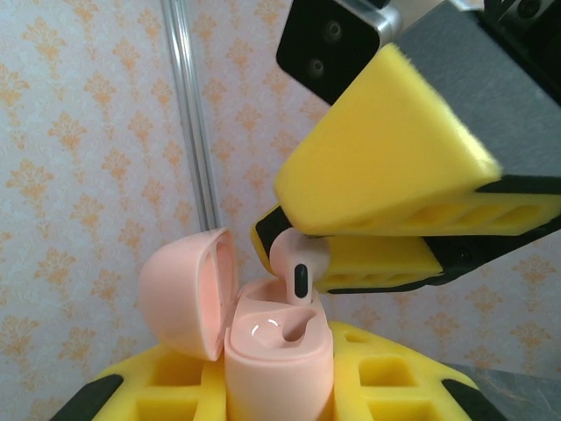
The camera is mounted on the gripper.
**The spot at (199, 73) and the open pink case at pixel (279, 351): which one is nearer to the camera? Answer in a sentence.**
The open pink case at pixel (279, 351) is nearer.

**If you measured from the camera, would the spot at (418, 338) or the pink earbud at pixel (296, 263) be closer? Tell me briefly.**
Closer: the pink earbud at pixel (296, 263)

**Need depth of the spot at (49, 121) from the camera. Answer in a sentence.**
The depth is 47.4 cm.

